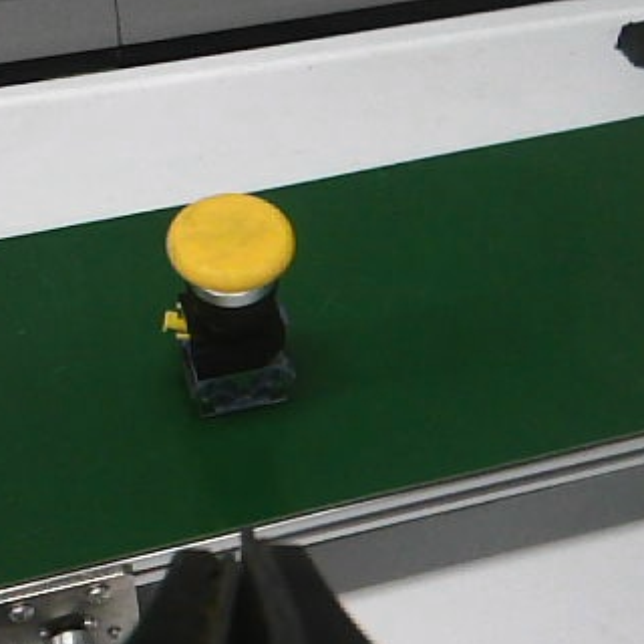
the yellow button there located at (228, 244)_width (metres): 0.037
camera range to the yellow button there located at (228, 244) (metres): 0.284
